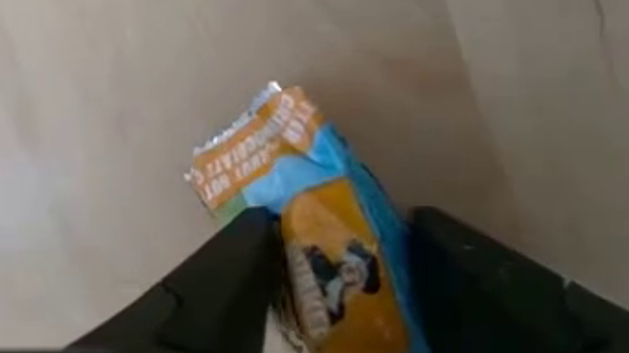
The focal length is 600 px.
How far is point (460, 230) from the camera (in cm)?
9.3
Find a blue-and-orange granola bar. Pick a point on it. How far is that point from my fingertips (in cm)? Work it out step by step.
Where the fingertips would meet: at (341, 230), depth ≈ 10.9 cm
Blue-and-orange granola bar: at (326, 252), depth ≈ 8.9 cm
Forward = object depth − fingertip depth = 8.9 − 10.9 = -2.0 cm
Right of the fingertips ≈ -0.4 cm
Down from the fingertips ≈ 0.0 cm
Straight-line distance = √(forward² + right² + down²) = √((-2.0)² + (-0.4)² + 0.0²) = 2.0 cm
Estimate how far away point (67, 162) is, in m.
0.128
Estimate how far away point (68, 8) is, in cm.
11.6
